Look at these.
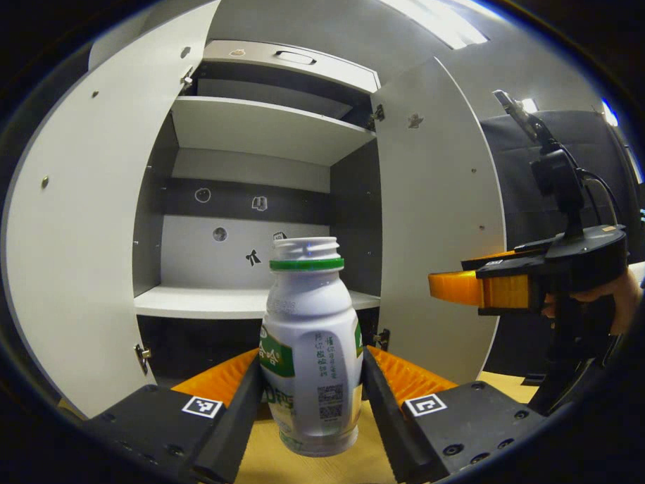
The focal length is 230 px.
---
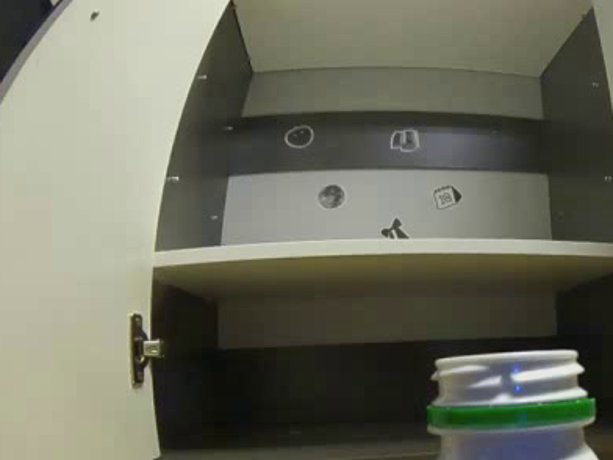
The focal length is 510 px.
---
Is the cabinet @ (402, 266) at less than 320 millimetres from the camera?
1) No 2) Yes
1
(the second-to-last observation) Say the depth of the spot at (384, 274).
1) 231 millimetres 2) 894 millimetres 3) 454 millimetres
3
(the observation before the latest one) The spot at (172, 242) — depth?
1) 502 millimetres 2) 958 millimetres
1
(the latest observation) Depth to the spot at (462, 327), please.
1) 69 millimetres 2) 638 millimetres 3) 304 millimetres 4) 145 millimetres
2
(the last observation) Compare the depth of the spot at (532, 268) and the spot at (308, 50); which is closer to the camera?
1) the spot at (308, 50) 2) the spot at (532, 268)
2
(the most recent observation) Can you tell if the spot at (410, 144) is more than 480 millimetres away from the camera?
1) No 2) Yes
2
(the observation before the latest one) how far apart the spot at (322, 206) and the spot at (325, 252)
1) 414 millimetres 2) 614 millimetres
2
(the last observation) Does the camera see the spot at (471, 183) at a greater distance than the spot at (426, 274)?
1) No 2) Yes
2
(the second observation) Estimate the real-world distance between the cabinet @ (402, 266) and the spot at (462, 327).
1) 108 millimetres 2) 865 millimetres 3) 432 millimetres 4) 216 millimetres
4
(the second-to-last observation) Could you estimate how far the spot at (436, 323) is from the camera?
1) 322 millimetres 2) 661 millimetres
1
